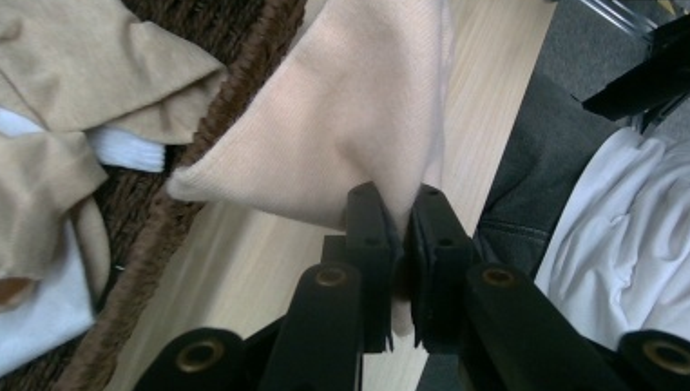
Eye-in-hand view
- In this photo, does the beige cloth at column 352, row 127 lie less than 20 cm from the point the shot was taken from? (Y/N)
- Y
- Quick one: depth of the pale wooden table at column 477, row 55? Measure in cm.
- 29.3 cm
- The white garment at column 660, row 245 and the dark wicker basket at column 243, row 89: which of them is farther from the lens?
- The white garment
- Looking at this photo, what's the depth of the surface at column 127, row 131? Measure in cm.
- 20.6 cm
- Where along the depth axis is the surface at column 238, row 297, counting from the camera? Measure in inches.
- 9.3 in
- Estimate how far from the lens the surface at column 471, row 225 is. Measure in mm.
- 282 mm
